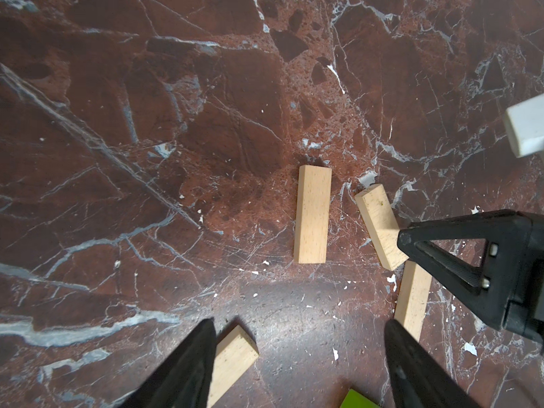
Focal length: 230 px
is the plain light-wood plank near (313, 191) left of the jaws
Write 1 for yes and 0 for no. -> 0
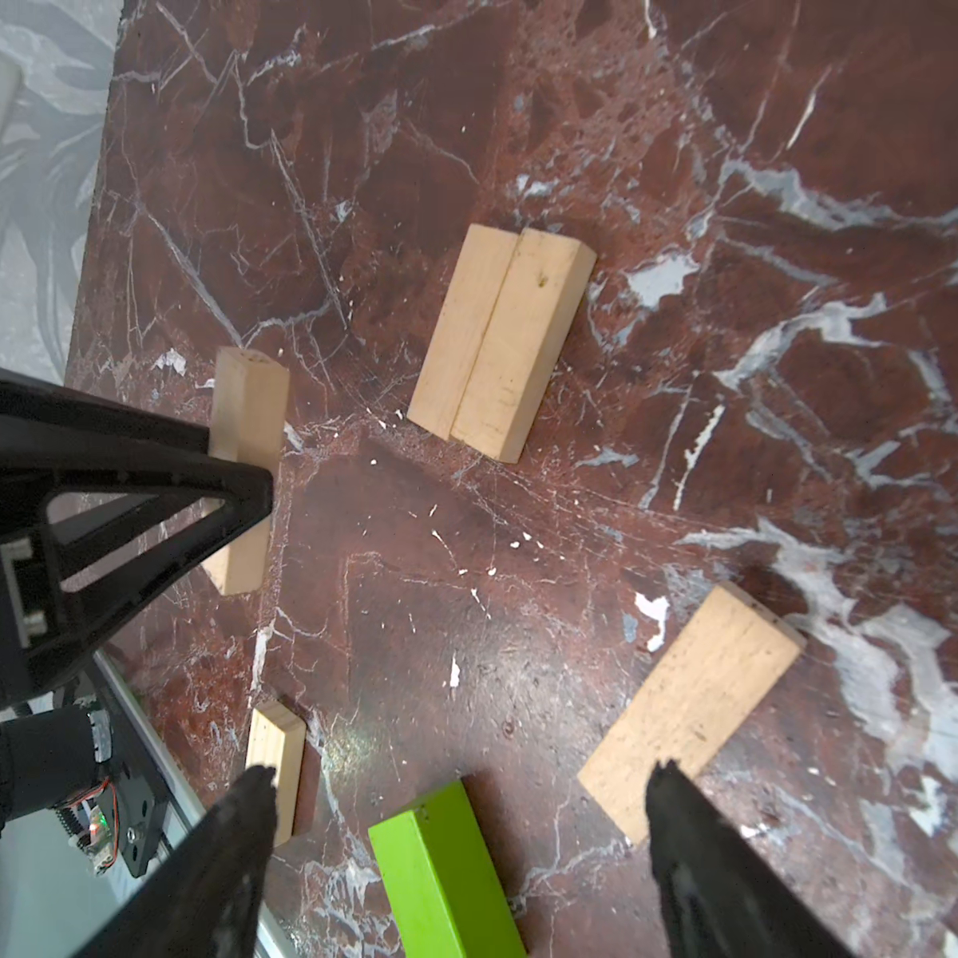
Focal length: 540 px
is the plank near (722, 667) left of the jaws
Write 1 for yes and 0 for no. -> 0
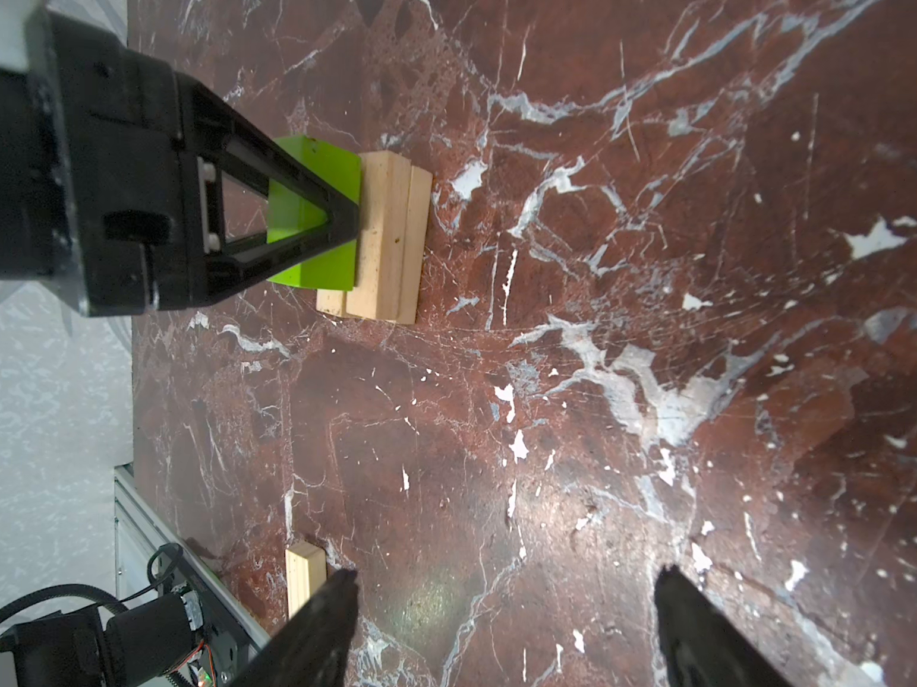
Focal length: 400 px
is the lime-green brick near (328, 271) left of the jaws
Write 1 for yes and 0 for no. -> 1
